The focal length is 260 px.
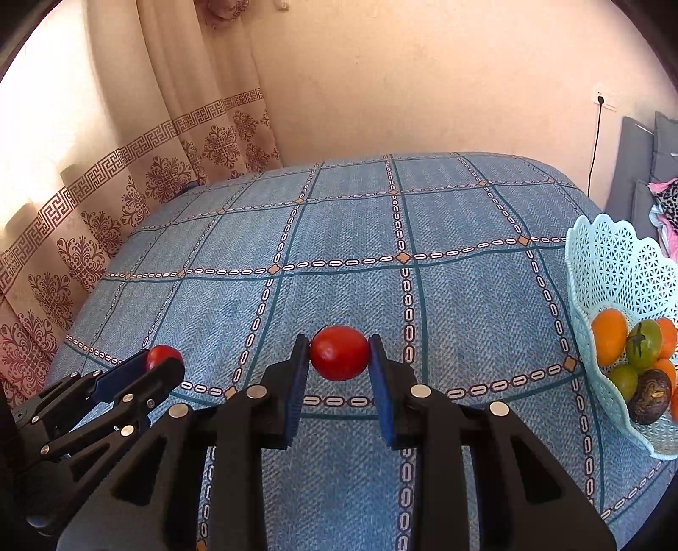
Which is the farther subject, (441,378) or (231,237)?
(231,237)

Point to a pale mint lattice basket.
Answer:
(609, 262)

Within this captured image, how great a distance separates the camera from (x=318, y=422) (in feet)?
0.486

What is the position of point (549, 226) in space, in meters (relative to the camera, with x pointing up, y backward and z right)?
(0.056, -0.212, 0.235)

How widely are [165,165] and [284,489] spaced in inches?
26.67

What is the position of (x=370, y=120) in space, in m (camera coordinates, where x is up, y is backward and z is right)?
(0.618, -0.883, 0.132)

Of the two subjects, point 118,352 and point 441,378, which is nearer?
point 441,378

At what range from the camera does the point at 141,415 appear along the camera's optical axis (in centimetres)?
8.5

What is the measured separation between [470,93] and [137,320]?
115.6 centimetres

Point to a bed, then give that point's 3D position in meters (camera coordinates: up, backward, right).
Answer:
(359, 237), at (0.041, -0.263, 0.024)

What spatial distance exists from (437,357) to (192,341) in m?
0.205

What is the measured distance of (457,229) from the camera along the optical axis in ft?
0.800

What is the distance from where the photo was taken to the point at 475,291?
18.9 centimetres

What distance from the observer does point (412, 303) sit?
197mm

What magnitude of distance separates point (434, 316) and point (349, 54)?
99.4 cm

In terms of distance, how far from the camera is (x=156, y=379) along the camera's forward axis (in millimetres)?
111

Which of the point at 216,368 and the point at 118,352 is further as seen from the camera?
the point at 118,352

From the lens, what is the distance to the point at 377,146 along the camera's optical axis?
3.141 feet

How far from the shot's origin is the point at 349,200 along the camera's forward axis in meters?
0.323
